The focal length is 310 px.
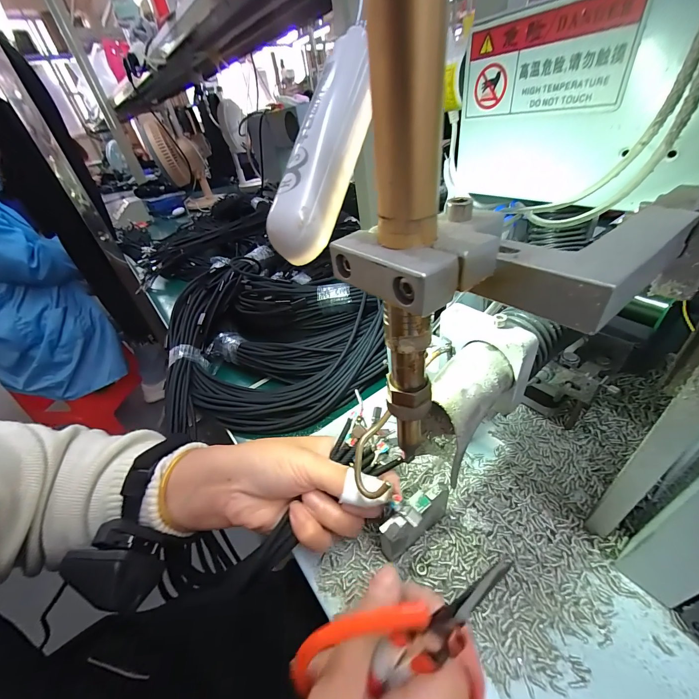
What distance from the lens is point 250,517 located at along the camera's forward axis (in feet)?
0.646

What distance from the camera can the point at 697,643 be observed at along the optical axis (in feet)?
0.523

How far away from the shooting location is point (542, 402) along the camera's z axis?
0.263 metres

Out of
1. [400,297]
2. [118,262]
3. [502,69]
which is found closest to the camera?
[400,297]

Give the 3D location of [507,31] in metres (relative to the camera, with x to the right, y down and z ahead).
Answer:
(0.092, -0.186, 0.184)

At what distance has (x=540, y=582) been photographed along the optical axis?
0.607 feet

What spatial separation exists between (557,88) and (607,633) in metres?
0.299

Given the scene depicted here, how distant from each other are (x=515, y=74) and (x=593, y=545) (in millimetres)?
293

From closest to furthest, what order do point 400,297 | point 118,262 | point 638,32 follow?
1. point 400,297
2. point 638,32
3. point 118,262

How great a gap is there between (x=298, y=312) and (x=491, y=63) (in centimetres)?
27.0

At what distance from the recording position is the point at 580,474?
23.1 centimetres

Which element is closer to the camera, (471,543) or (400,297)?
(400,297)

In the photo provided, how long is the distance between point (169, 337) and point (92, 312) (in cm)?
122.0

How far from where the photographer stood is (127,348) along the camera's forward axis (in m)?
1.520

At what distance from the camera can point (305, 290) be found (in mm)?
372

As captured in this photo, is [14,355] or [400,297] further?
[14,355]

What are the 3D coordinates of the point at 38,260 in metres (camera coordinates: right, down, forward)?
(-1.081, -0.310, 1.097)

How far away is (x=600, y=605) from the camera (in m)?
0.175

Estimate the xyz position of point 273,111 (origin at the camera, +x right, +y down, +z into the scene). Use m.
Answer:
(-0.270, -0.845, 1.119)

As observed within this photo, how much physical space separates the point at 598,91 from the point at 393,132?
17.9 centimetres

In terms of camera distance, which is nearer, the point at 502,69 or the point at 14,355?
the point at 502,69

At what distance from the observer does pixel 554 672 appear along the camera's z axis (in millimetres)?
157

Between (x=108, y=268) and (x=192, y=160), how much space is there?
2.391 ft
